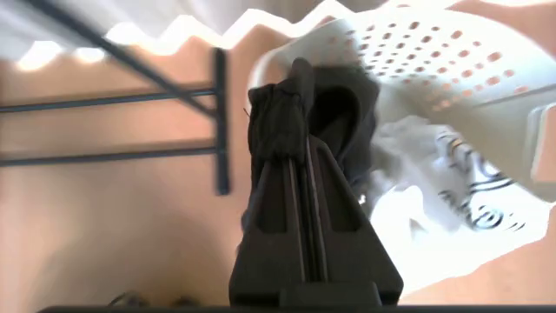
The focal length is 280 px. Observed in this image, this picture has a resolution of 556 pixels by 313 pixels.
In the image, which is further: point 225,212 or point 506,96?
point 225,212

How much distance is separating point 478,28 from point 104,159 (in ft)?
3.06

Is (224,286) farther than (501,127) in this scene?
Yes

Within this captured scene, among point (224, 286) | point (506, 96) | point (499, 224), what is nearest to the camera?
point (499, 224)

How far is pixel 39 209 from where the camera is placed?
2.730 ft

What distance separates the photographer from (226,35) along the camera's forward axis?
81.2 centimetres

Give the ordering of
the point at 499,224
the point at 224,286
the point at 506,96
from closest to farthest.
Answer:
the point at 499,224, the point at 506,96, the point at 224,286

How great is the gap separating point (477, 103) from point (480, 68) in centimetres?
6.9

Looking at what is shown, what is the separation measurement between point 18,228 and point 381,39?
111.3 centimetres

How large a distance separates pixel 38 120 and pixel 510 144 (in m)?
1.20

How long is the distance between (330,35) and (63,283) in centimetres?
96.8

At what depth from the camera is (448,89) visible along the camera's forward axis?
581 mm

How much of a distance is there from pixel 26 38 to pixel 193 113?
1.665ft

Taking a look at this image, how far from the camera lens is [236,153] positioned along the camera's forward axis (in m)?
0.78

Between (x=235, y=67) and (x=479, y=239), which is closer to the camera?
(x=479, y=239)

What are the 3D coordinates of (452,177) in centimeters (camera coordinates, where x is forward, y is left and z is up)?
(44.0, -27.6, -3.3)

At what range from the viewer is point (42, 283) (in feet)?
2.66

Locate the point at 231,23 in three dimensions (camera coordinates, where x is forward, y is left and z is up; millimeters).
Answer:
(777, 126, 369)

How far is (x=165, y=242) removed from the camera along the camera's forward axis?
0.78 m

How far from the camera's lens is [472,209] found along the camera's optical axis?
386mm

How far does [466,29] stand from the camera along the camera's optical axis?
0.45 metres

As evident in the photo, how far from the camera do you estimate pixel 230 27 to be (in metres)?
0.79

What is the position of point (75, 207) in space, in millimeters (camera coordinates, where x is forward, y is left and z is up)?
(820, 597, -149)
